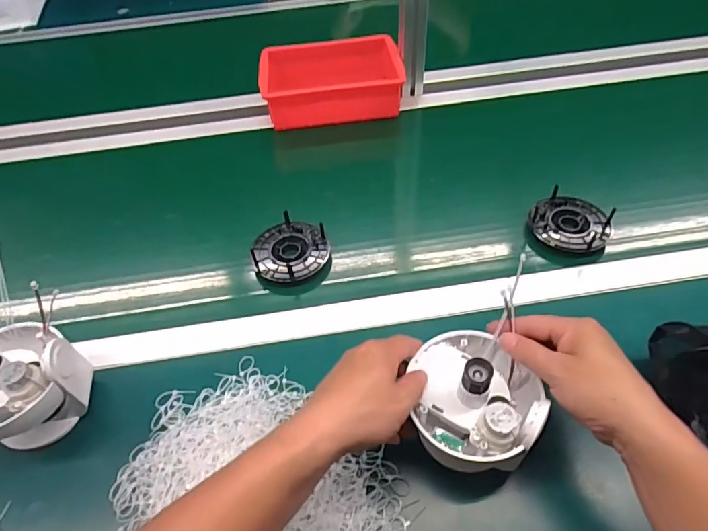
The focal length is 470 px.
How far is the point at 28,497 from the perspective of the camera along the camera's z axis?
44.5 centimetres

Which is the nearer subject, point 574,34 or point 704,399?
point 704,399

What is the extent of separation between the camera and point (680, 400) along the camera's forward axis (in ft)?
1.40

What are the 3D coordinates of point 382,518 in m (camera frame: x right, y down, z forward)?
(0.025, 0.220, 0.404)

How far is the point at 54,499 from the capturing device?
0.44 meters

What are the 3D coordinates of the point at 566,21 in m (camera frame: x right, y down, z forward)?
(0.740, -0.849, 1.619)

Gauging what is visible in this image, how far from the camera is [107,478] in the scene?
0.45 meters

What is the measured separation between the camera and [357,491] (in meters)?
0.42

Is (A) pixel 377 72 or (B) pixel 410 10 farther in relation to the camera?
(A) pixel 377 72

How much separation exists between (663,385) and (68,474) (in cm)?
57.8

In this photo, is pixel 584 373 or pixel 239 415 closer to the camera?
pixel 584 373

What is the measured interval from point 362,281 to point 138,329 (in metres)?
0.28

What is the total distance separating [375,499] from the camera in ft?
1.36

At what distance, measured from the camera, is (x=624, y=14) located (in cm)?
163.4

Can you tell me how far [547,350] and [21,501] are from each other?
0.50 m

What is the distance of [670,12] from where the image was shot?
64.34 inches

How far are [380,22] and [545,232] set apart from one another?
1.01 metres

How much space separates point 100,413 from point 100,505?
98mm

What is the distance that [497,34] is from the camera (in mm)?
1615

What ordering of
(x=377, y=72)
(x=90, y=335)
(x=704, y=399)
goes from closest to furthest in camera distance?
(x=704, y=399), (x=90, y=335), (x=377, y=72)

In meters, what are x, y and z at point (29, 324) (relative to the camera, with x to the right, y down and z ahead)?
(-0.331, 0.061, 0.474)

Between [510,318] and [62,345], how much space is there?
16.79 inches

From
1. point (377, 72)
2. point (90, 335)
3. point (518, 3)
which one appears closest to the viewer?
point (90, 335)
